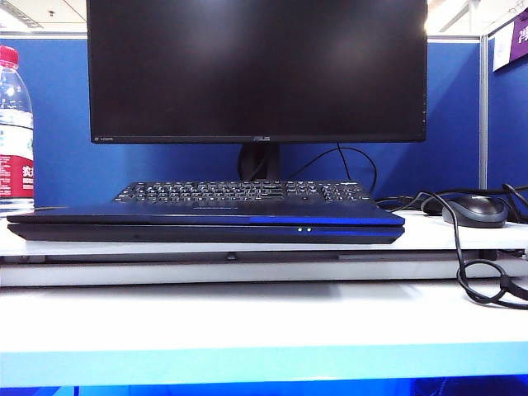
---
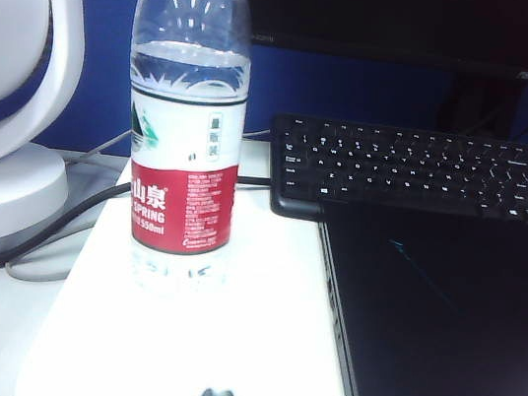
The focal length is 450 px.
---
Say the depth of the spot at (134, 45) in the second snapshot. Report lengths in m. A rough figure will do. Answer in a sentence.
Looking through the camera, the spot at (134, 45) in the second snapshot is about 0.22 m away.
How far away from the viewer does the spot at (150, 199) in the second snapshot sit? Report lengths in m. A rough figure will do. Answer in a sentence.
The z-distance from the camera to the spot at (150, 199) in the second snapshot is 0.24 m.
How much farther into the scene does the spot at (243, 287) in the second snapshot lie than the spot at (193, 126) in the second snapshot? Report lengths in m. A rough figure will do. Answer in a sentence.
Along the viewing axis, the spot at (243, 287) in the second snapshot lies beyond the spot at (193, 126) in the second snapshot by 0.06 m.
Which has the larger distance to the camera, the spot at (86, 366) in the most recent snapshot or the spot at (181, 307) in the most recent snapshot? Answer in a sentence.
Checking the spot at (86, 366) in the most recent snapshot against the spot at (181, 307) in the most recent snapshot, the farther from the camera turns out to be the spot at (181, 307) in the most recent snapshot.
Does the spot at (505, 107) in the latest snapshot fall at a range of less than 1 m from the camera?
yes
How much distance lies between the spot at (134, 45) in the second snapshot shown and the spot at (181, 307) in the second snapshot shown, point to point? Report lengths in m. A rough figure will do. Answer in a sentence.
The distance from the spot at (134, 45) in the second snapshot shown to the spot at (181, 307) in the second snapshot shown is 0.14 m.
